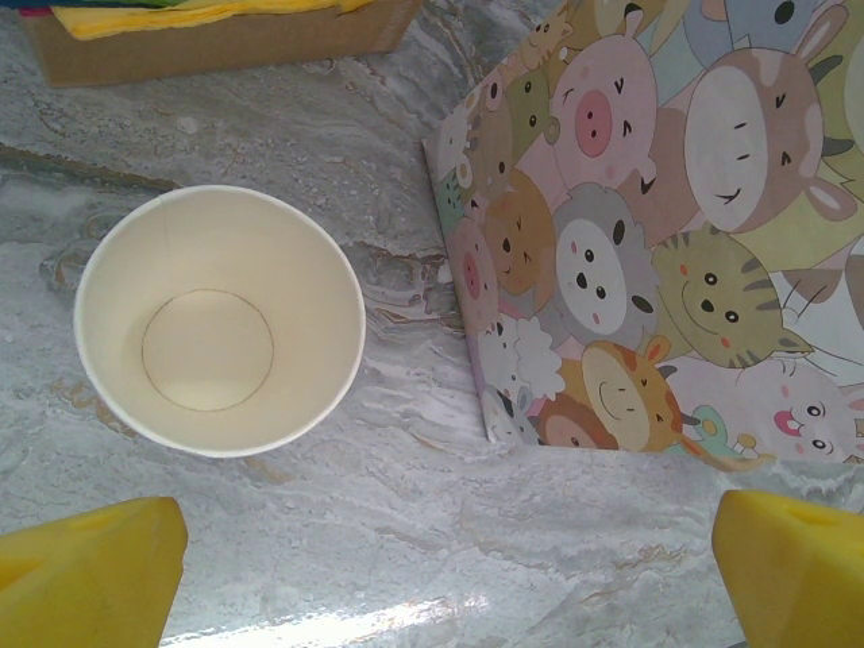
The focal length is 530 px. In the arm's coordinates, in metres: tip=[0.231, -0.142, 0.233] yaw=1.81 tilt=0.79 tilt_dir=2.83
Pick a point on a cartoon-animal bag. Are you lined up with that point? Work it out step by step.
Cartoon-animal bag: at (650, 178)
Spot straight below the gripper: (255, 462)
Offset right in the picture ~ 0.108 m
Offset up in the picture ~ 0.109 m
Picture right, in the arm's axes = (cos(yaw), sin(yaw)) = (cos(1.81), sin(1.81)) = (-0.237, 0.972)
Picture up, in the arm's axes = (-sin(yaw), cos(yaw)) = (-0.972, -0.237)
Move = offset right * picture right + offset up * picture up = 0.108 * (-0.237, 0.972) + 0.109 * (-0.972, -0.237) = (-0.132, 0.079) m
Target = tip + move = (0.231, -0.142) + (-0.132, 0.079) = (0.099, -0.063) m
Length of the move = sqrt((-0.132)**2 + 0.079**2) = 0.154 m
Lined up (within 0.02 m)? 0.154 >= 0.02, so no
